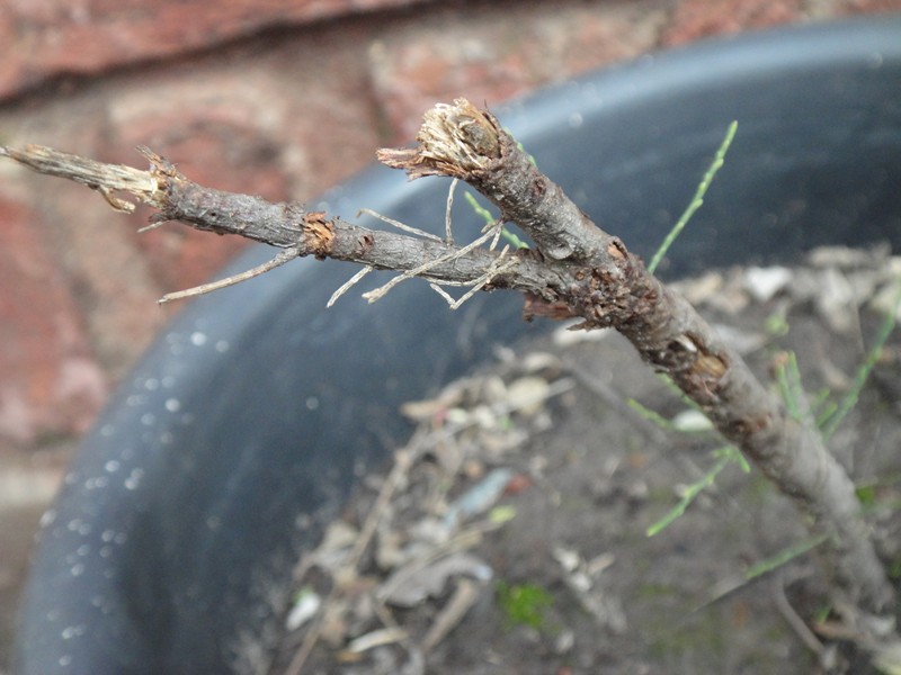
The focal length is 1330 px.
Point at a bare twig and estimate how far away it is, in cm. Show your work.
Position in the image: (658, 334)
Edge pixels: (433, 109), (892, 600)
Size in pixels = √((892 - 433)² + (600 - 109)²) = 672 px
Real size ≈ 12.1 cm
Distance = focal length × real size / size in pixels = 1330 × 12.1 / 672 = 23.9 cm
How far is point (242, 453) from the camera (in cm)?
34.5
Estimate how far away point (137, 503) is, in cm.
30.8
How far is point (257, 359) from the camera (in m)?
0.342
